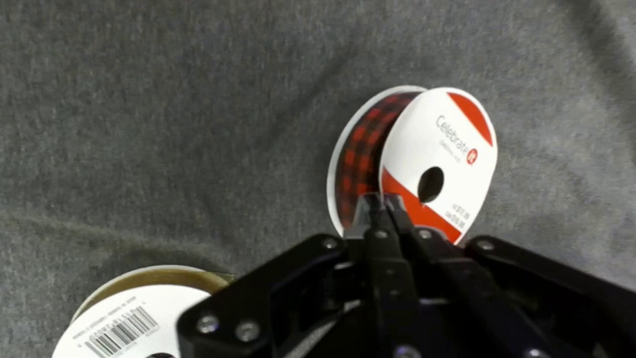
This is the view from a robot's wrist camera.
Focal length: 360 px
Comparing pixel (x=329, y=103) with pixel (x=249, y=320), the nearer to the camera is pixel (x=249, y=320).
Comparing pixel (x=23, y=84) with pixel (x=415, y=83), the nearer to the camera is pixel (x=23, y=84).
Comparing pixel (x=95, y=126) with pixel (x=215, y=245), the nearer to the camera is pixel (x=95, y=126).
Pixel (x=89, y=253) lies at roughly 18.5 cm from the camera.
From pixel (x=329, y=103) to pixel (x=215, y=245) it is 10.1 cm.
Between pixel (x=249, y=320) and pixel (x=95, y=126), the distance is 13.5 cm.
